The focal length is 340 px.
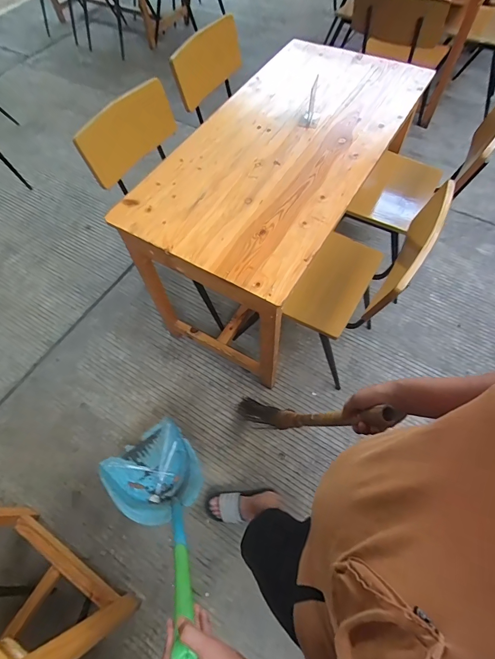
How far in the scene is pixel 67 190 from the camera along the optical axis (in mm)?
2228

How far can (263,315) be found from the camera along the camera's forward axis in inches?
38.46

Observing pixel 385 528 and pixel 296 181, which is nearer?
pixel 385 528

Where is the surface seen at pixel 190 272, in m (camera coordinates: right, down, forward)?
(-0.159, -0.162, 0.960)

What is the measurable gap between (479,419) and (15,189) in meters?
2.92

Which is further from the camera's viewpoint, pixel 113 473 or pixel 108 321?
pixel 108 321

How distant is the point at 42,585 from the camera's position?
1.13 metres

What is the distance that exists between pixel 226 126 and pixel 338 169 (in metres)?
0.44

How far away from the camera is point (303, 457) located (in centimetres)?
137.6

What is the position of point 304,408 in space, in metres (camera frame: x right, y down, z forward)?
(0.244, 0.338, 1.457)

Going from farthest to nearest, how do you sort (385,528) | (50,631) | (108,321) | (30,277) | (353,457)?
(30,277), (108,321), (50,631), (353,457), (385,528)

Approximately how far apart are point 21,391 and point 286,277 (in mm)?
1400

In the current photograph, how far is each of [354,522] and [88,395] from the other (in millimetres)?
1445

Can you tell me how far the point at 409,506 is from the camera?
293 millimetres

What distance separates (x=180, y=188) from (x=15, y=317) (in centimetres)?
128.1

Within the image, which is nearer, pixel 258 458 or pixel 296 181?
pixel 296 181

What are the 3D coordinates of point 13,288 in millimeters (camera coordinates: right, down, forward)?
(-1283, -225, 1863)

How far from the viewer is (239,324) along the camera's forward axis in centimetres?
152.1

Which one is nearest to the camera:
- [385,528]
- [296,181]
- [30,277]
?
[385,528]

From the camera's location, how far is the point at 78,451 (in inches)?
56.57

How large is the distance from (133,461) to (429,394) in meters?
0.94

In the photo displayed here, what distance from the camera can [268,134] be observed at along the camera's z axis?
1.20 m

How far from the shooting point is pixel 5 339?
1697mm
